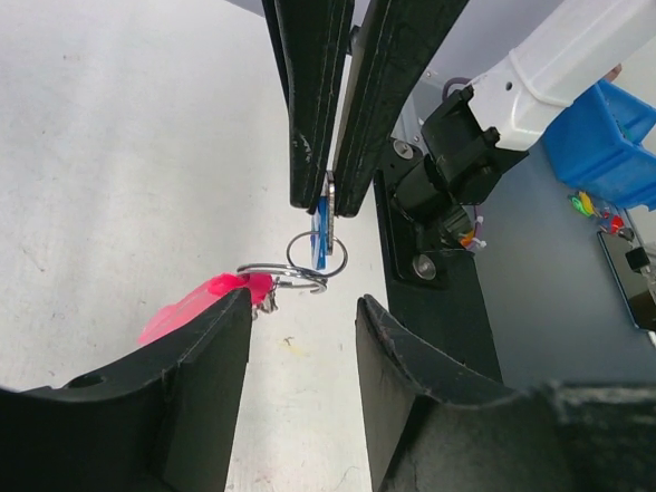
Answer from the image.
Camera-to-point (652, 227) range (mm)? Just the number.
831

Find a blue key. Give the pixel, then the depth in mm. If something is missing from the image, reply n/a.
(319, 240), 142 millimetres

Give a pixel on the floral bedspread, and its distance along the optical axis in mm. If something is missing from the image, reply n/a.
n/a

